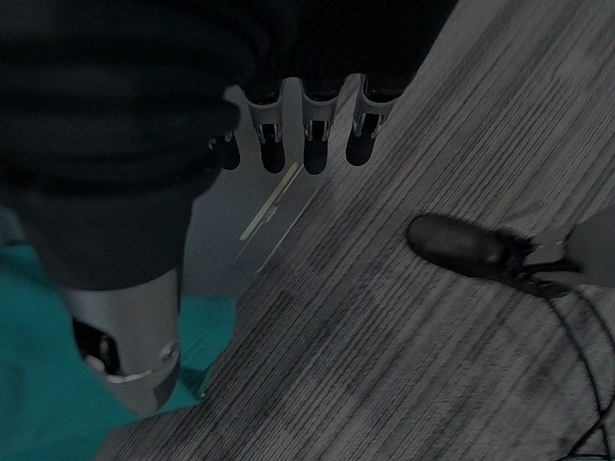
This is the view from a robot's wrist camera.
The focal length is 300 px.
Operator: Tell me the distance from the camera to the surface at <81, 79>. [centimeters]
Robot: 3.9 centimeters
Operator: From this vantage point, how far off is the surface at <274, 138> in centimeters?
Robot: 16.7 centimeters
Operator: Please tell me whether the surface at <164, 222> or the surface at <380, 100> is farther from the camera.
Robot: the surface at <380, 100>
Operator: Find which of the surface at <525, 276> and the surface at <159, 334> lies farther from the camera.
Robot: the surface at <525, 276>
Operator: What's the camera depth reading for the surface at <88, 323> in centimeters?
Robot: 6.1 centimeters
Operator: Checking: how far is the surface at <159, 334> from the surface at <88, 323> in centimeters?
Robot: 1.4 centimeters
